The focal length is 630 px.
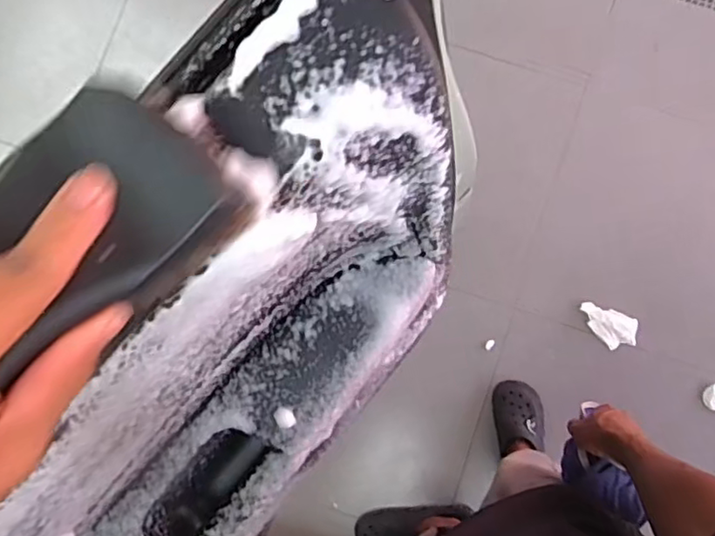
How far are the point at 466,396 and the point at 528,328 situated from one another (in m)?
0.233

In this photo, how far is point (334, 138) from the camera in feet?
1.002

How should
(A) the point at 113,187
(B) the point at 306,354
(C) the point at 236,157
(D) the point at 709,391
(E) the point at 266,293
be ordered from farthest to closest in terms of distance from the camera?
(D) the point at 709,391
(B) the point at 306,354
(E) the point at 266,293
(C) the point at 236,157
(A) the point at 113,187

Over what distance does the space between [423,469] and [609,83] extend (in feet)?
3.676

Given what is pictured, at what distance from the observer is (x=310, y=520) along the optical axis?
1529mm

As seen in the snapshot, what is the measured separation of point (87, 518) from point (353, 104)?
12.51 inches

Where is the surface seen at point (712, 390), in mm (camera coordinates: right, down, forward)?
(879, 302, 1423)

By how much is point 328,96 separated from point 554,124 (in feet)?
5.241

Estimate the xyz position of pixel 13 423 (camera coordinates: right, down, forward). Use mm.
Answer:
(-114, 53, 229)

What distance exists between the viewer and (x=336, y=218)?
1.179ft

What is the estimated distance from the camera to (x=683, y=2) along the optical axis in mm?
1588

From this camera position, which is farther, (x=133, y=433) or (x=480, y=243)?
(x=480, y=243)

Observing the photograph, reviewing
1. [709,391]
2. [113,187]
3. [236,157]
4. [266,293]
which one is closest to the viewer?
[113,187]

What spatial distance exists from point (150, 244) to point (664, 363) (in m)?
1.483

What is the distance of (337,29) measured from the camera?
11.42 inches

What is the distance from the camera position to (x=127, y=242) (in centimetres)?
24.6

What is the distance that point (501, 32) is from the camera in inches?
73.98

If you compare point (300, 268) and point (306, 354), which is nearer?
point (300, 268)

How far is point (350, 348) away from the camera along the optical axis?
52.5cm

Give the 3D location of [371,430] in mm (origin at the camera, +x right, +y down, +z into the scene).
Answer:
(37, 404, 1545)

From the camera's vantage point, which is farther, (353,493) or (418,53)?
(353,493)

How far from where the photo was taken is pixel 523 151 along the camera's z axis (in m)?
1.889

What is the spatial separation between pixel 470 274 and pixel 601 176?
0.523 metres
